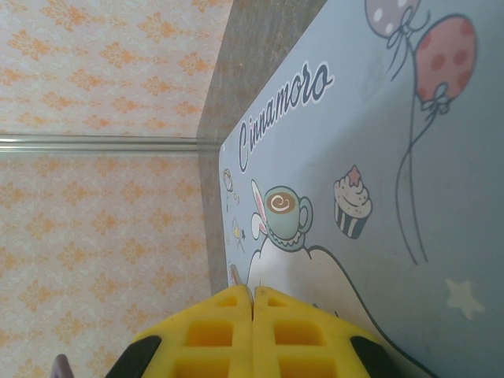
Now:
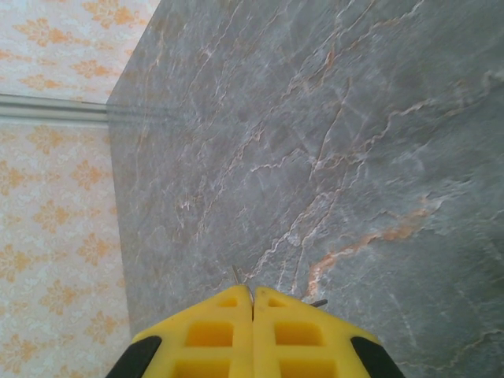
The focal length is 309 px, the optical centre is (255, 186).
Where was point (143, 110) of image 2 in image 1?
[215, 123]
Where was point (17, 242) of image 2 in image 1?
[137, 237]
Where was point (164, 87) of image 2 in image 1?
[223, 100]
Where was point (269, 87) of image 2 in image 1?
[264, 66]
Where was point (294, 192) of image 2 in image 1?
hidden
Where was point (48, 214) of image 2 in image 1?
[157, 218]
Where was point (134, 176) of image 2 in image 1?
[211, 174]
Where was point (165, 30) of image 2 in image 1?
[223, 64]
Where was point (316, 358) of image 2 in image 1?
on the gripper
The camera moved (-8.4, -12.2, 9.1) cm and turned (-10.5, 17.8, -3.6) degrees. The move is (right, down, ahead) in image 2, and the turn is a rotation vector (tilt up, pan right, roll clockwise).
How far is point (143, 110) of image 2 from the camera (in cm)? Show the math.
Match in image 1: (215, 123)
Lens distortion: small
Without the rotation = (215, 123) rotated by (10.5, -17.8, 3.6) degrees = (110, 45)
Disparity in y = 45 - 110 = -65 px
Pixels from centre = 45 - 186 = -141 px
Depth = (focal length · move down - pixels from centre · move ahead) / disparity = (309 · (-12.2) - (-141) · 9.1) / (-65) = (-3769.8 - (-1283.1)) / (-65) = -2486.7 / (-65) = 38.3 cm
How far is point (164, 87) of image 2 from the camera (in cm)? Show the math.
Match in image 1: (223, 100)
Lens distortion: small
Without the rotation = (223, 100) rotated by (10.5, -17.8, 3.6) degrees = (121, 18)
Disparity in y = 18 - 87 = -69 px
Pixels from centre = 18 - 186 = -168 px
Depth = (focal length · move down - pixels from centre · move ahead) / disparity = (309 · (-12.2) - (-168) · 9.1) / (-69) = (-3769.8 - (-1528.8)) / (-69) = -2241 / (-69) = 32.5 cm
